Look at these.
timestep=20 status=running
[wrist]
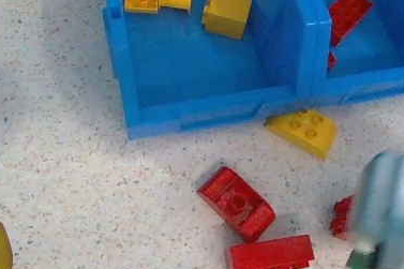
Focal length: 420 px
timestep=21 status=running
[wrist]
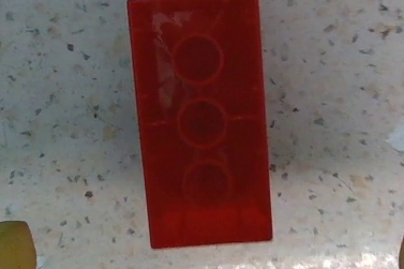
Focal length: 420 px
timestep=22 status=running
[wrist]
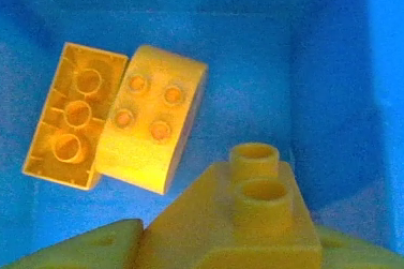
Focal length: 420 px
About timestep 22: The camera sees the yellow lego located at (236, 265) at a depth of 59 millimeters.
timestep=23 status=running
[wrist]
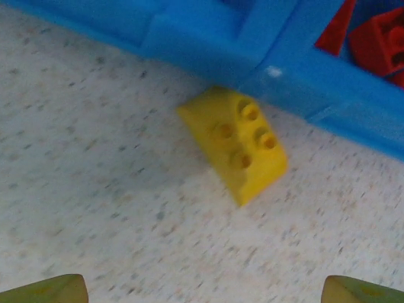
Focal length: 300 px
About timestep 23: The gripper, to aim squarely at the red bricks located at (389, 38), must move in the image up.
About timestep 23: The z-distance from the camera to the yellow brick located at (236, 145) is 145 millimeters.
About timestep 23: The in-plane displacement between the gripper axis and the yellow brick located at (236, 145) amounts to 16 millimeters right and 23 millimeters up.
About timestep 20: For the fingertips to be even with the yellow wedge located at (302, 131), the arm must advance 253 millimeters.
